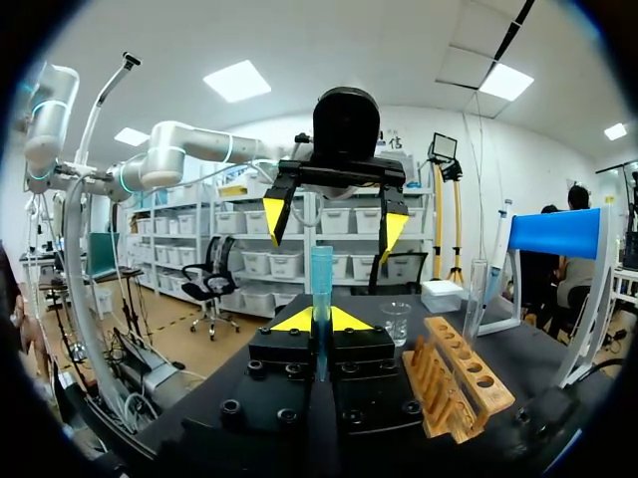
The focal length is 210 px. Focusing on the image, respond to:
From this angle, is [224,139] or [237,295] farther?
[237,295]

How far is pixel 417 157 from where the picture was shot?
2.244m

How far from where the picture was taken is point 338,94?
165mm

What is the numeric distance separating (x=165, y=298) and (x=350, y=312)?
3190 millimetres

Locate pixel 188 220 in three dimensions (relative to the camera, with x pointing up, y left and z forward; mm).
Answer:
(155, 1704, 2284)

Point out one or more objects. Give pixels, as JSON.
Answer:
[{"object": "clear bluish test tube", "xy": [321, 284]}]

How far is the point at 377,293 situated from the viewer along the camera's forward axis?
154.1cm

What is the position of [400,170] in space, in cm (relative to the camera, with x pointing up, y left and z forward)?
(6.6, -8.1, 20.6)

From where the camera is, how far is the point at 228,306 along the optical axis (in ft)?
7.158

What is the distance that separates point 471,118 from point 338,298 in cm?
301.7

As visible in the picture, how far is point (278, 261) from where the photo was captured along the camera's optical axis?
77.40 inches

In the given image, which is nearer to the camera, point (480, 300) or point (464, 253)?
point (480, 300)

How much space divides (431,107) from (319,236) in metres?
2.260

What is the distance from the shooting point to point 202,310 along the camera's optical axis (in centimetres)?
219.4

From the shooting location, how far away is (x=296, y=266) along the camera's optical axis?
6.553 feet

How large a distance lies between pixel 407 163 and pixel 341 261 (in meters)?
1.410

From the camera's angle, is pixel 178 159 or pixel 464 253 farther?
pixel 464 253

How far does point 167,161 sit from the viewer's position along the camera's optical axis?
1.374 ft
